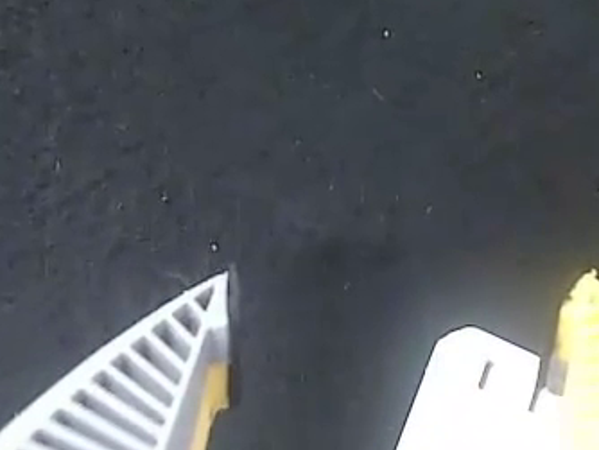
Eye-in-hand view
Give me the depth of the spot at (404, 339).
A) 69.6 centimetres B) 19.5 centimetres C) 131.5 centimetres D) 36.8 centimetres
B)
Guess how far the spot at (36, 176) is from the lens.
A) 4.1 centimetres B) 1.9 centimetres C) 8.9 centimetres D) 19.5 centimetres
D)
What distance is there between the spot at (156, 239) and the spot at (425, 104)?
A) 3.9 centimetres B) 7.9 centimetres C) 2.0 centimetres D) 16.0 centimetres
B)
